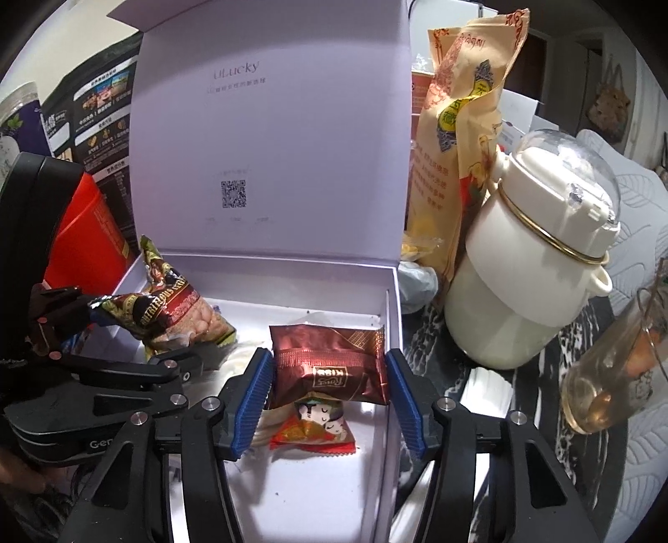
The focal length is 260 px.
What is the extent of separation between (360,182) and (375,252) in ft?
0.15

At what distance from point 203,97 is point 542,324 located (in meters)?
0.26

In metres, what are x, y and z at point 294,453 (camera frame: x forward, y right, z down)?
(0.137, -0.022, 0.106)

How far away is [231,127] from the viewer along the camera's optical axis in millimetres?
136

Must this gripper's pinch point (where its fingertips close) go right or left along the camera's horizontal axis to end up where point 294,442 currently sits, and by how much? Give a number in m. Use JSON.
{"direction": "left", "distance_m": 0.019}

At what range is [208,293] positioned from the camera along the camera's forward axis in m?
0.21

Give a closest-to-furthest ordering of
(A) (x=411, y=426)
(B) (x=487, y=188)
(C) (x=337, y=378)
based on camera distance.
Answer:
(A) (x=411, y=426)
(C) (x=337, y=378)
(B) (x=487, y=188)

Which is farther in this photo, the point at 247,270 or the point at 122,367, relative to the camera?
the point at 247,270

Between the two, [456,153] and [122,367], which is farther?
[456,153]

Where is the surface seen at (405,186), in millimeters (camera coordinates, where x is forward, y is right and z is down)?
(141, 46, -58)

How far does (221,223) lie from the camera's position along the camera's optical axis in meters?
0.17

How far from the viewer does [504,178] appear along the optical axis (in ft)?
0.34

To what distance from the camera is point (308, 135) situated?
5.28 inches

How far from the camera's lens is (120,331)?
6.49 inches

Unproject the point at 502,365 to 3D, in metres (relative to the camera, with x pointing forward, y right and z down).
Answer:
(0.149, 0.127, 0.058)

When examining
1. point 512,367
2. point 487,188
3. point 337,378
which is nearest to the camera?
point 337,378

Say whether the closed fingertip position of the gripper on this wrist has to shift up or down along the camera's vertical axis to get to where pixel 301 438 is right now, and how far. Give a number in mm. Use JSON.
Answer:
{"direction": "down", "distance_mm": 44}

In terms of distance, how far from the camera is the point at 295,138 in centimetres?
13.6

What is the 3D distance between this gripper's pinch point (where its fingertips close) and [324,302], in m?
0.07

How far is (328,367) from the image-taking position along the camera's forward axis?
109 millimetres

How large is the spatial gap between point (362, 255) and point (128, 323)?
0.504 feet

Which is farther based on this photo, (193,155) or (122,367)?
(193,155)

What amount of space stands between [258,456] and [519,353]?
0.614 ft

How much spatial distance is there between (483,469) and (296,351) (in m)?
0.14

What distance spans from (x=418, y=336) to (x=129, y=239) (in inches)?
11.79

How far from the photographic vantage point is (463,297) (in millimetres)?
157

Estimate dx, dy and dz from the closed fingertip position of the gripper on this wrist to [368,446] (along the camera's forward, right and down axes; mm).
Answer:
(9, 24, 65)
